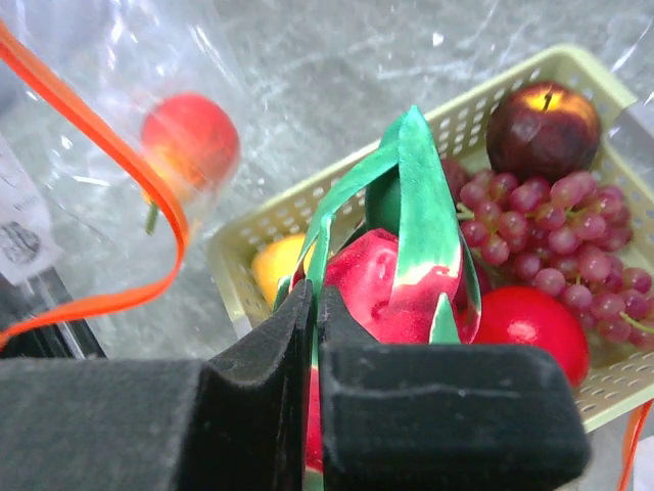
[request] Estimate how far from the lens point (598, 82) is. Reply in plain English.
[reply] 261 mm from the camera.
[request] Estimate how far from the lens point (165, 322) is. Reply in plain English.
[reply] 358 mm from the camera.
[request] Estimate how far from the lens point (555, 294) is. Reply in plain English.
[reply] 256 mm from the camera.
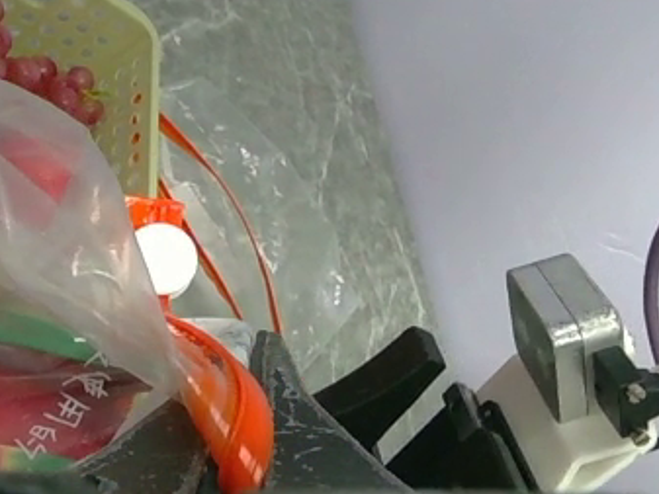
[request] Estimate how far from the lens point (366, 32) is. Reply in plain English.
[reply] 1012 mm from the camera.
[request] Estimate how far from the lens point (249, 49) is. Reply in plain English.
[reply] 738 mm from the camera.
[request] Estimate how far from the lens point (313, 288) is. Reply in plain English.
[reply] 662 mm from the camera.
